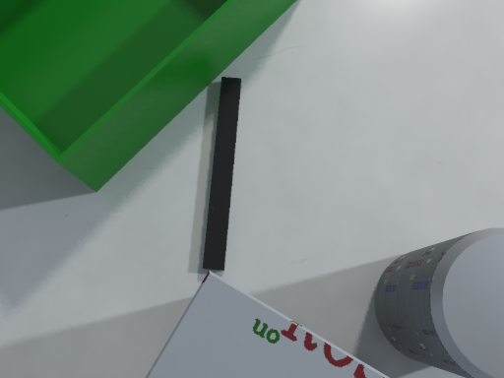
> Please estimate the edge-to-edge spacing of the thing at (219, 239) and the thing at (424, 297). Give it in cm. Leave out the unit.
10.2
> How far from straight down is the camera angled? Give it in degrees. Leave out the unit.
13
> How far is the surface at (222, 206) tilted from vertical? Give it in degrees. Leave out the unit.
90
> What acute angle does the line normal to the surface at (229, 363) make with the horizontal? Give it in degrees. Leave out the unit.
90
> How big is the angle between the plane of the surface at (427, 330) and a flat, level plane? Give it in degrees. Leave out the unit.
90
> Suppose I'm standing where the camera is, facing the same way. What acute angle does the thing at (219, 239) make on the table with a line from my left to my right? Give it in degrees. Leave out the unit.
85
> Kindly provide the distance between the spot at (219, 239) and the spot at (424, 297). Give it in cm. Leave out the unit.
14.4
